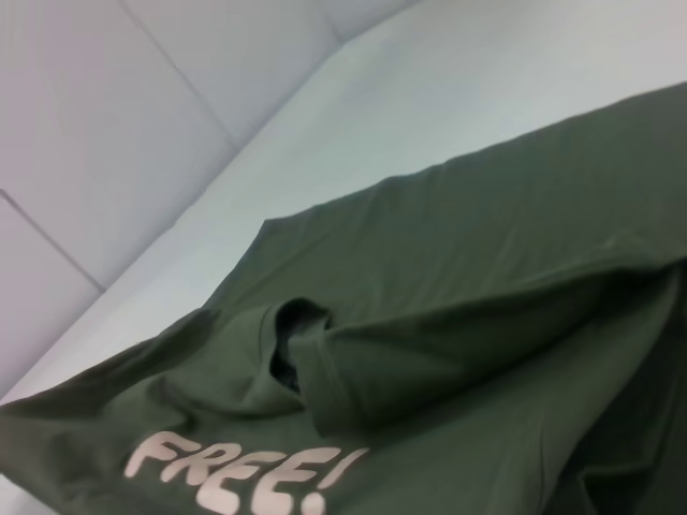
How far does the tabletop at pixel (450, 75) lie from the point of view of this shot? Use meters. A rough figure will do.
About 0.79 m.
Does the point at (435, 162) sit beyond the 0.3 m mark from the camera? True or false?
True.
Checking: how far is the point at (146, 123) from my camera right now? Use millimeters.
About 1119 mm.
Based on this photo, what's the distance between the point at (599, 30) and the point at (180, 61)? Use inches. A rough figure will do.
About 31 in.
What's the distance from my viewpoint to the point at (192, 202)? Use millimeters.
About 1164 mm.
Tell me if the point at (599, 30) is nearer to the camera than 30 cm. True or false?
False.
